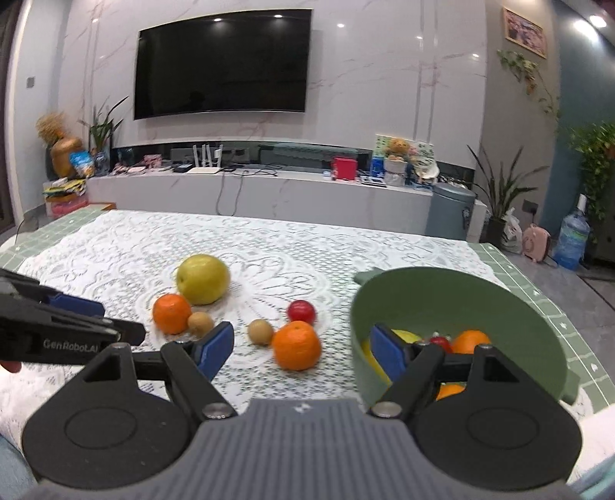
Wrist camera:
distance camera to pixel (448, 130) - 1.57m
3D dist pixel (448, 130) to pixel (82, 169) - 2.63m
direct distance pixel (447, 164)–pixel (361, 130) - 0.62m
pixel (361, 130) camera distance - 1.64m
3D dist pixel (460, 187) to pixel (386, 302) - 1.44m
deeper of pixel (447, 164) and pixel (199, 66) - pixel (447, 164)
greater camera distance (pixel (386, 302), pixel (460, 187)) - pixel (460, 187)
